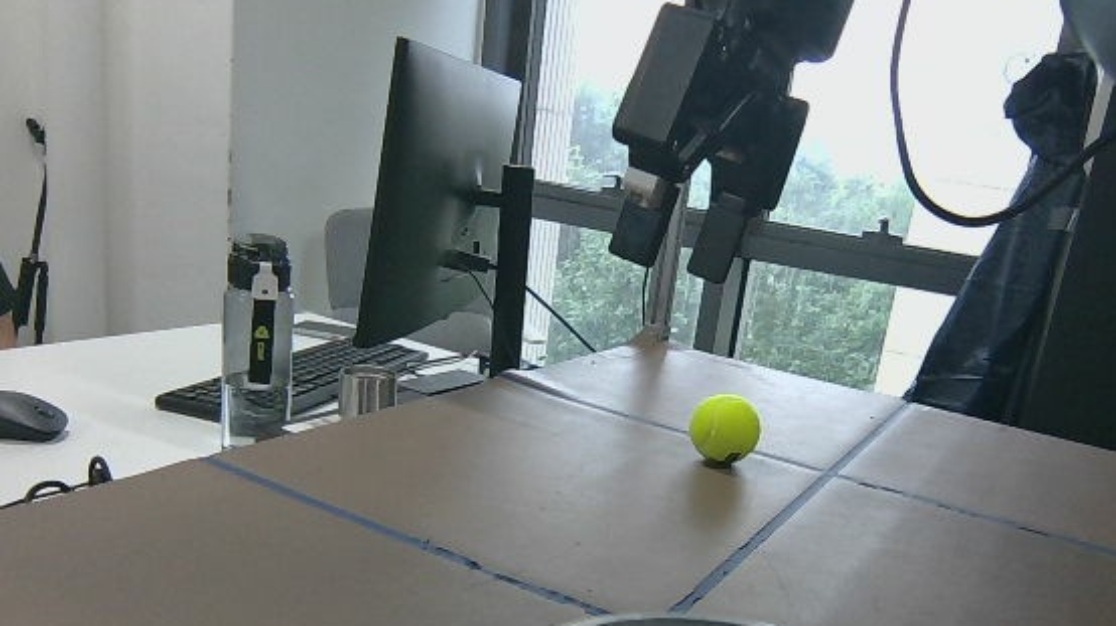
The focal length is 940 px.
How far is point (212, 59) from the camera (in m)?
2.068
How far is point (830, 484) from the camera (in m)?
0.898
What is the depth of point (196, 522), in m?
0.627
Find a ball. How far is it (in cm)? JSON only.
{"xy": [722, 425], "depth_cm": 87.7}
